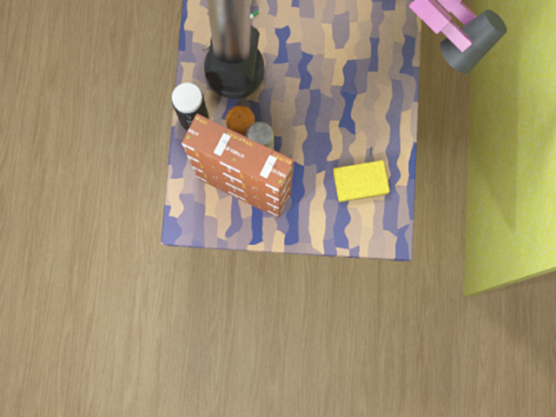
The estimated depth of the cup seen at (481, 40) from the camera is 1.4 meters.
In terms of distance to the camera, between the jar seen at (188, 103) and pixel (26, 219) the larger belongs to pixel (26, 219).
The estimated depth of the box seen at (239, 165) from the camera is 1.4 meters.
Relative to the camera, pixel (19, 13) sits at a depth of 2.5 meters.
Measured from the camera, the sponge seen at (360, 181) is 1.7 meters away.
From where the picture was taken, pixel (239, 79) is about 1.7 meters away.
